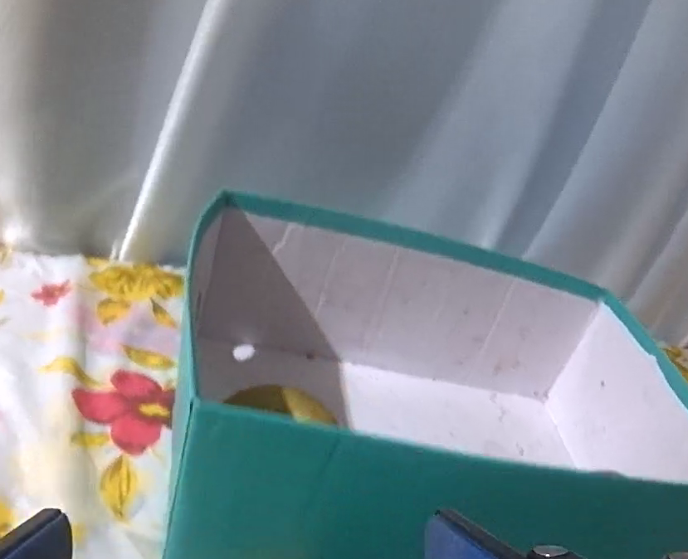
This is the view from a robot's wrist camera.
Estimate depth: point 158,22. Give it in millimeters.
It's about 386 mm away.
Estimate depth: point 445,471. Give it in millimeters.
It's about 211 mm away.
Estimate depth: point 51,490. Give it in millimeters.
It's about 256 mm away.
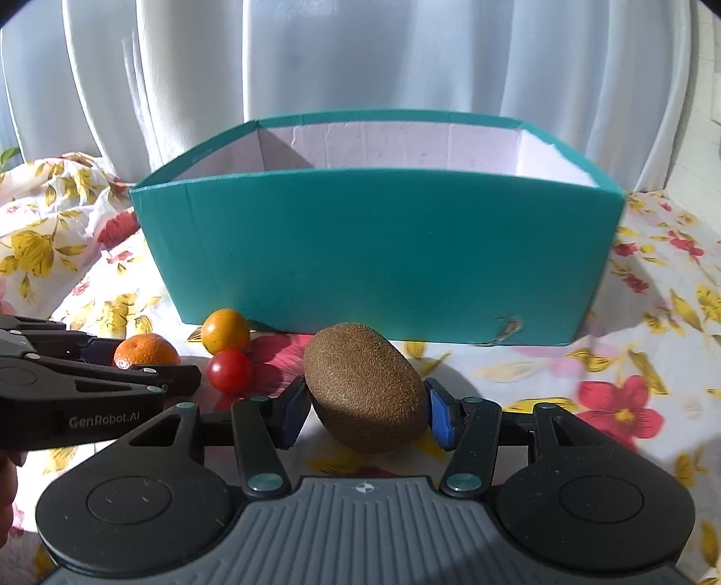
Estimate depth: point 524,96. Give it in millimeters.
It's about 362 mm away.
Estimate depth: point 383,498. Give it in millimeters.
It's about 52 mm away.
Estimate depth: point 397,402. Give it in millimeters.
It's about 113 mm away.
